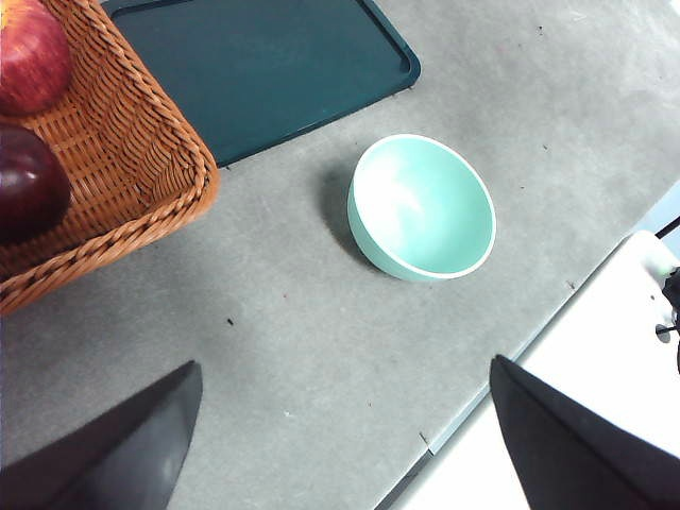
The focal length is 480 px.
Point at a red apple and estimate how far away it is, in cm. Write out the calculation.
Location: (34, 181)
Endpoints: (35, 134), (35, 235)
Span in the image = 235 - 134 = 101 px
Physical span ≈ 5.5 cm
Depth = focal length * physical span / span in the image = 480 * 5.5 / 101 = 26.1 cm
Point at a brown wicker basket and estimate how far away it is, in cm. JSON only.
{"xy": [140, 169], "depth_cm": 32.4}
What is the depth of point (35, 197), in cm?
25.6
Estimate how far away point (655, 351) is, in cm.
46.9
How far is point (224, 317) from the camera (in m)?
0.33
